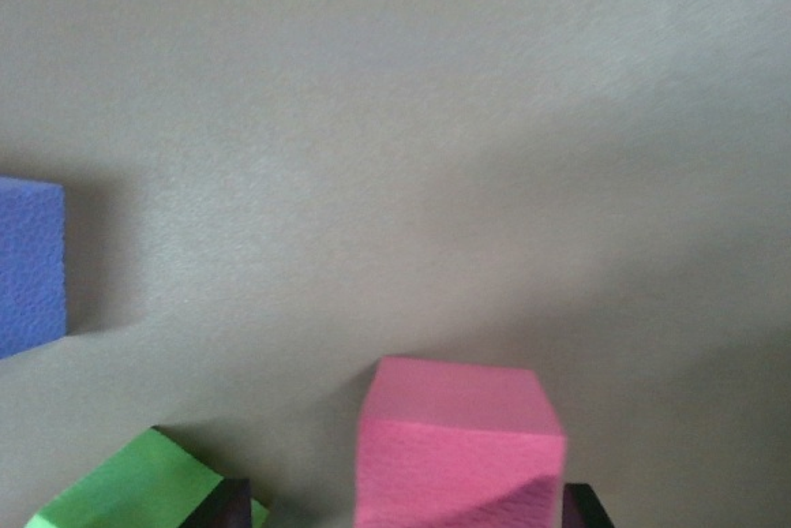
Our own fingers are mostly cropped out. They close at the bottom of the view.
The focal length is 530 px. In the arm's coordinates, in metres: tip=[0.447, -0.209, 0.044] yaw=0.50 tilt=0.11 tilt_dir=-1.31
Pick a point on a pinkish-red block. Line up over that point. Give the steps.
Pinkish-red block: at (458, 501)
Spot straight below the gripper: (407, 510)
Error right in the picture ~ 0.016 m
Error up in the picture ~ 0.008 m
Picture right, in the arm's axes = (cos(yaw), sin(yaw)) = (cos(0.50), sin(0.50)) = (0.878, 0.479)
Picture up, in the arm's axes = (-sin(yaw), cos(yaw)) = (-0.479, 0.878)
Move = error right * picture right + error up * picture up = 0.016 * (0.878, 0.479) + 0.008 * (-0.479, 0.878) = (0.010, 0.015) m
Target = tip + move = (0.447, -0.209) + (0.010, 0.015) = (0.457, -0.194) m
Length of the move = sqrt(0.010**2 + 0.015**2) = 0.018 m
Lined up before moving (within 0.02 m)? 0.018 < 0.02, so yes
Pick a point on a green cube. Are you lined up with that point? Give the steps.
Green cube: at (116, 501)
Spot straight below the gripper: (407, 510)
Error right in the picture ~ -0.100 m
Error up in the picture ~ -0.004 m
Picture right, in the arm's axes = (cos(yaw), sin(yaw)) = (cos(0.50), sin(0.50)) = (0.878, 0.479)
Picture up, in the arm's axes = (-sin(yaw), cos(yaw)) = (-0.479, 0.878)
Move = error right * picture right + error up * picture up = -0.100 * (0.878, 0.479) + (-0.004) * (-0.479, 0.878) = (-0.086, -0.051) m
Target = tip + move = (0.447, -0.209) + (-0.086, -0.051) = (0.361, -0.260) m
Length of the move = sqrt((-0.086)**2 + (-0.051)**2) = 0.100 m
Lined up (within 0.02 m)? 0.100 >= 0.02, so no
